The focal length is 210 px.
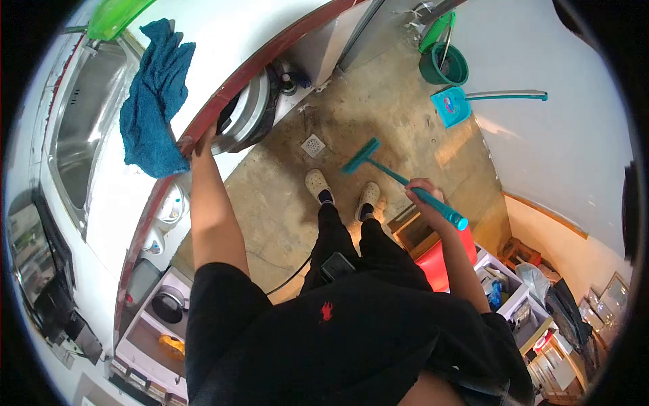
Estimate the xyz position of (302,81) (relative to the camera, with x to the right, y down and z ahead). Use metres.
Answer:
(-0.096, -0.668, 0.875)

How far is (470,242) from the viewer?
0.832 meters

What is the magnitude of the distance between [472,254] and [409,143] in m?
0.743

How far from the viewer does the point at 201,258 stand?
0.816ft

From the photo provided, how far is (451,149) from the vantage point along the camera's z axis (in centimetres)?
120.6

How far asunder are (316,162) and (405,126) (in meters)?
0.593

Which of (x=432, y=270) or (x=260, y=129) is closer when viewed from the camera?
(x=260, y=129)

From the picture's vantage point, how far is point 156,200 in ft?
0.943

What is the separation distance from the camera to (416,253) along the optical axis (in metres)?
0.947

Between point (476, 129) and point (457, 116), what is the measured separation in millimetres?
276

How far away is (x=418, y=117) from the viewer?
43.24 inches

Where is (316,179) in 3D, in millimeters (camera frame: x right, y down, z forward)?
(-31, -197, 1130)

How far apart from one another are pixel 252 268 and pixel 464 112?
1.889m

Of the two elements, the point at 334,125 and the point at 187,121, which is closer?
the point at 187,121

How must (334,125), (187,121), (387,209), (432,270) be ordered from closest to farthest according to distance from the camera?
(187,121) → (432,270) → (334,125) → (387,209)

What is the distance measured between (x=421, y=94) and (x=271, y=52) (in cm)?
120.9

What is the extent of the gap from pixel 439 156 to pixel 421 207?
1056 millimetres

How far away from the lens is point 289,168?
113.6 cm

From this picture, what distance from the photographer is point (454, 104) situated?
105.8 centimetres

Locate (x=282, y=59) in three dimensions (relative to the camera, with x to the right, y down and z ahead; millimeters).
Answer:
(-227, -878, 916)

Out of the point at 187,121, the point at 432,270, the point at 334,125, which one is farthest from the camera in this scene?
the point at 334,125

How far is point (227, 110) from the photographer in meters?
0.436
